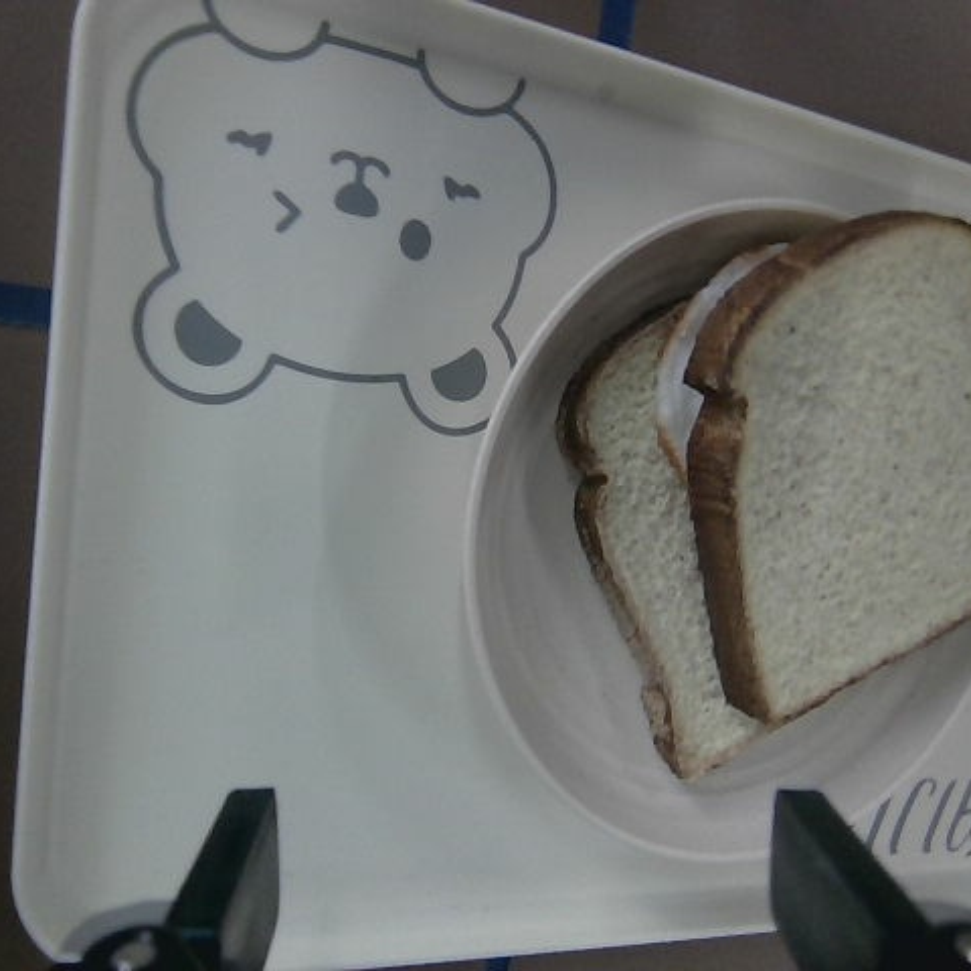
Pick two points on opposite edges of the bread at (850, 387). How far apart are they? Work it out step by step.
Actual size ≈ 13.4 cm
Opposite edges: (844, 223), (861, 675)
Apparent size = √((861 - 844)² + (675 - 223)²) = 452 px
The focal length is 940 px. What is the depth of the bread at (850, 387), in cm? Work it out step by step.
Depth = focal length × actual size / apparent size = 940 × 13.4 / 452 = 27.9 cm
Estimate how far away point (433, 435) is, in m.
0.27
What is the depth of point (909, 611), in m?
0.28
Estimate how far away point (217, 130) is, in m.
0.24
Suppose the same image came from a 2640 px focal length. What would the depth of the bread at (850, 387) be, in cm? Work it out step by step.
Depth = focal length × actual size / apparent size = 2640 × 13.4 / 452 = 78.3 cm
